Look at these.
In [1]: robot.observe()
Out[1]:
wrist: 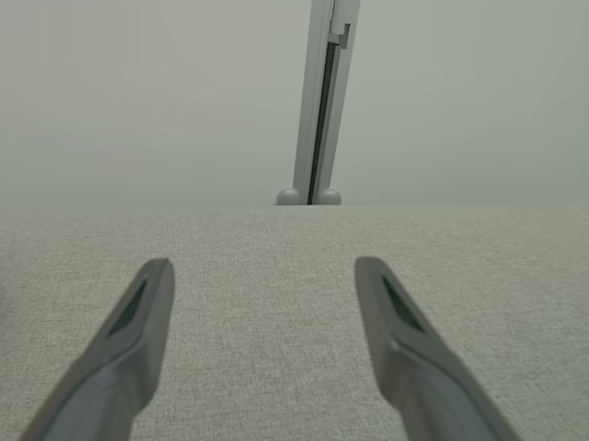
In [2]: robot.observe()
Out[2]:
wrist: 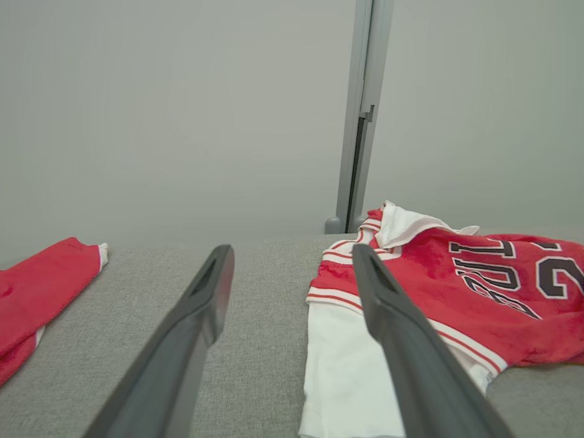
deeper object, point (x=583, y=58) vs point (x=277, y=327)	point (x=583, y=58)
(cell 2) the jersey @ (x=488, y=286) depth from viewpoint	0.27 metres
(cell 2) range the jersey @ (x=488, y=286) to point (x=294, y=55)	0.52 metres
